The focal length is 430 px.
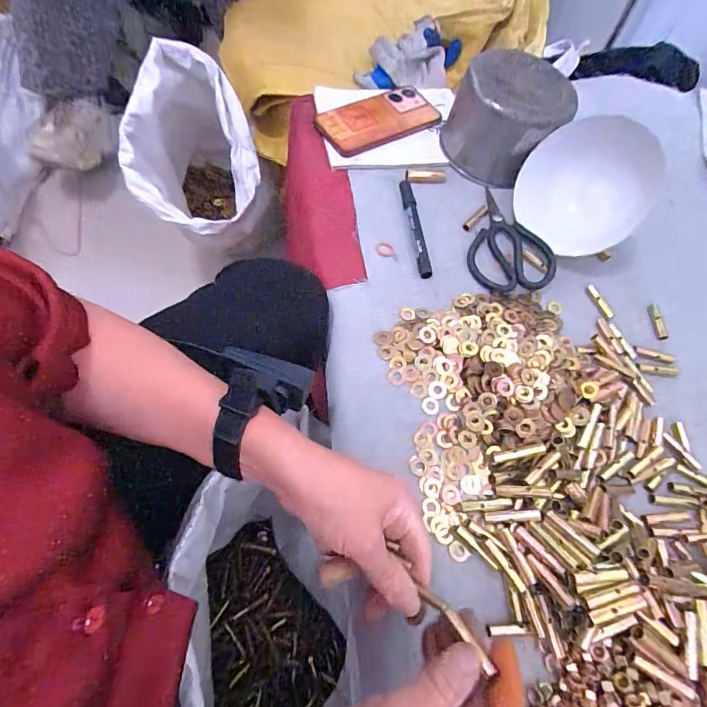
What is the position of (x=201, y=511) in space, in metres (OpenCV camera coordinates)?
(-0.130, 0.135, 0.372)

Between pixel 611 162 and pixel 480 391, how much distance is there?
29.0 centimetres

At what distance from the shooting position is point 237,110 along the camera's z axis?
690mm

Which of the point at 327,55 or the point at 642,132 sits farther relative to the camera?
the point at 327,55

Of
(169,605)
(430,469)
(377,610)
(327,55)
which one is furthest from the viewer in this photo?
(327,55)

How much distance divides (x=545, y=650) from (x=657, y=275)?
1.299 feet

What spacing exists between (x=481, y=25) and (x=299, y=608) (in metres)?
0.893

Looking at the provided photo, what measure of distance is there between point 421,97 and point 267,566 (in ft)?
2.236

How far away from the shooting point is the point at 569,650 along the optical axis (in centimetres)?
32.9

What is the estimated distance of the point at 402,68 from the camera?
729mm

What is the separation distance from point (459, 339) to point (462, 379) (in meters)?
0.040

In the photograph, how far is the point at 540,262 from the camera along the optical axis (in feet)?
1.604

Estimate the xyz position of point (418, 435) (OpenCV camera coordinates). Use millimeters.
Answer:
(59, 75, 396)

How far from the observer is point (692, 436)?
16.81 inches

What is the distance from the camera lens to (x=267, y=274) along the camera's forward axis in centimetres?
40.5

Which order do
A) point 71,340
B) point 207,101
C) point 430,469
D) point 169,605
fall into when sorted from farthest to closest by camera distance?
point 207,101, point 430,469, point 169,605, point 71,340

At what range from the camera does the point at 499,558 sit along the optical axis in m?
0.346

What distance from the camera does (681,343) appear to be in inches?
18.43

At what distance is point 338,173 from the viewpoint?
0.521m

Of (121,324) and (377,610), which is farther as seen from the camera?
(377,610)

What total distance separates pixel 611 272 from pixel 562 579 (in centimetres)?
33.1

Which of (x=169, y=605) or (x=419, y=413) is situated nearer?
(x=169, y=605)

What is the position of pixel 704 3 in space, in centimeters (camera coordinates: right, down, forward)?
(62.0, -61.7, 76.6)
